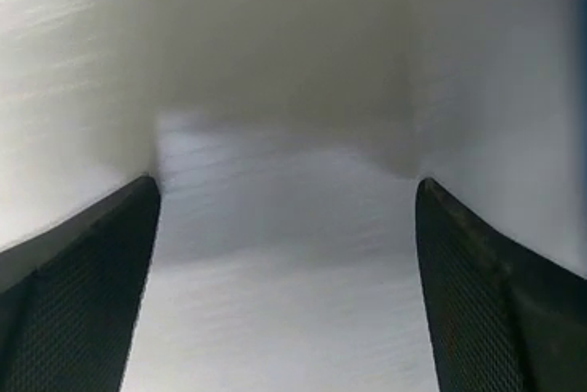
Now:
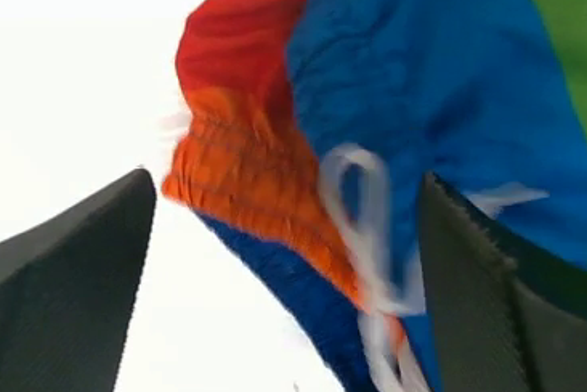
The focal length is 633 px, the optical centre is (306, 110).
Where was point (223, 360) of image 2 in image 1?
[315, 331]
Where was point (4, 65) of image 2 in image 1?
out of view
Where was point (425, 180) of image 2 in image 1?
on the gripper
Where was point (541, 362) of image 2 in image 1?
on the gripper
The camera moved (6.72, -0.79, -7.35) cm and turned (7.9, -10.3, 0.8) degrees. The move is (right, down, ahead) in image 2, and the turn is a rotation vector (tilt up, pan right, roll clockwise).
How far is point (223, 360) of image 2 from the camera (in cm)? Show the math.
In image 1: (315, 331)
Lens distortion: small
With the camera's turn undone = (315, 331) rotated by (-7.9, 10.3, -0.8) degrees = (439, 440)
Shift in x = 439 - 223 = 216 px
Pixels from centre = 439 - 306 = 133 px
Depth = (focal length * move right - pixels from centre * move ahead) / shift = (633 * 6.72 - 133 * (-7.35)) / 216 = (4253.76 - (-977.55)) / 216 = 5231.31 / 216 = 24.2 cm
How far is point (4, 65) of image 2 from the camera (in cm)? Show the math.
In image 1: out of view, so can't triangulate
Depth by eye ≈ 20.5 cm
